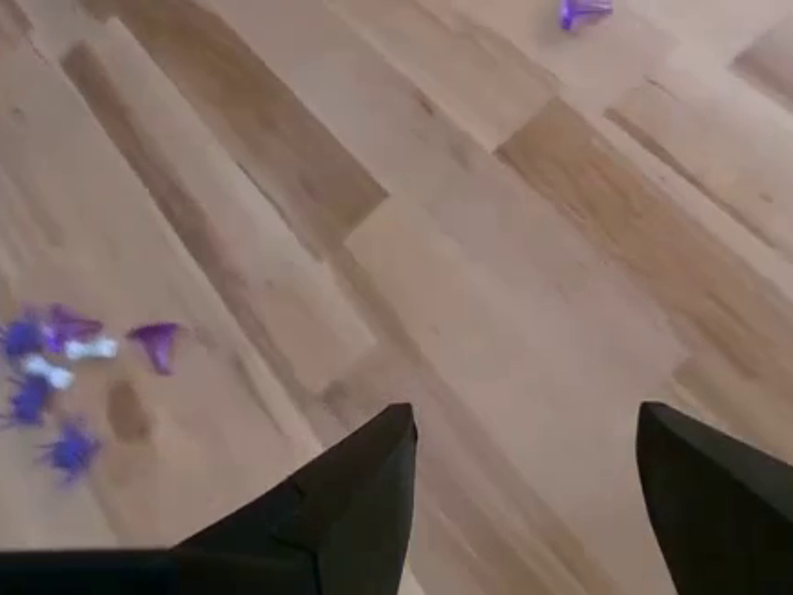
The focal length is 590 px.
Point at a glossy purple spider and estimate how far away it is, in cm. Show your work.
Location: (71, 452)
Endpoints: (54, 466), (88, 433)
Size in pixels = √((88 - 54)² + (466 - 433)²) = 47 px
Physical size ≈ 2.1 cm
Distance from the camera = focal length × physical size / size in pixels = 590 × 2.1 / 47 = 26.4 cm
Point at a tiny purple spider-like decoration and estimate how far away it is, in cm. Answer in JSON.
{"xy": [155, 334], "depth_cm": 26.6}
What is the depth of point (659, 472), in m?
0.094
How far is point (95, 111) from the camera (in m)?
0.320
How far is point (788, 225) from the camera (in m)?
0.212
